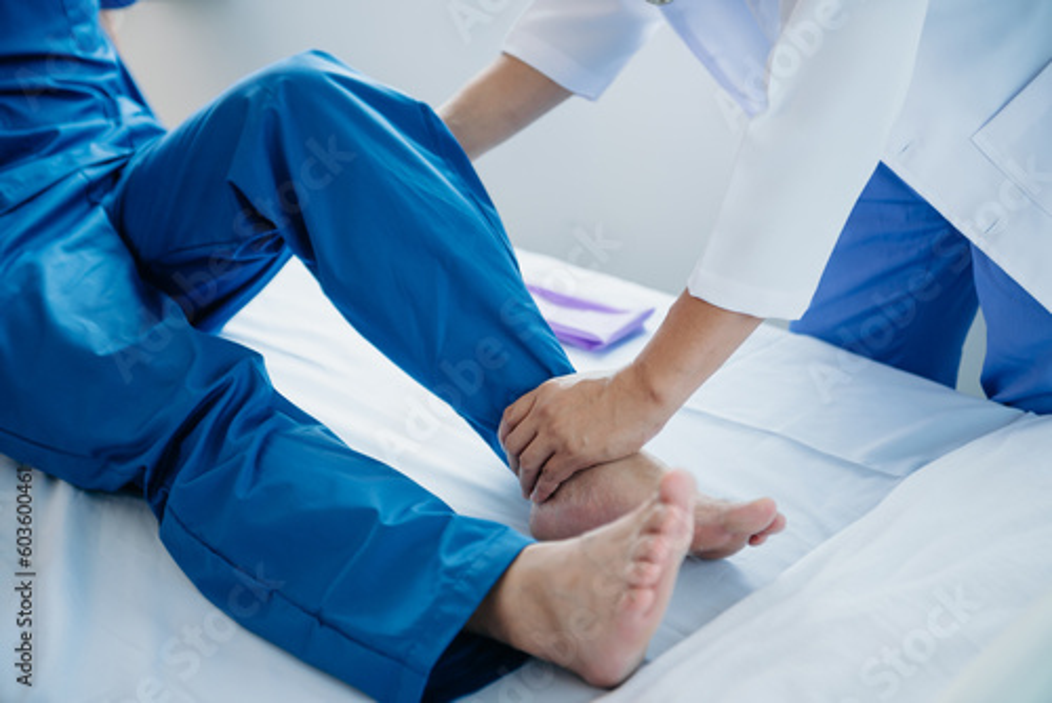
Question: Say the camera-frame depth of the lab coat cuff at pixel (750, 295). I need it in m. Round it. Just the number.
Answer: 1.3

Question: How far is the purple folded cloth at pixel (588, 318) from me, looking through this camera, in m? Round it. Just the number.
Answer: 1.8

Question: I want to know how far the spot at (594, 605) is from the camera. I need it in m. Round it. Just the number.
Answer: 1.1

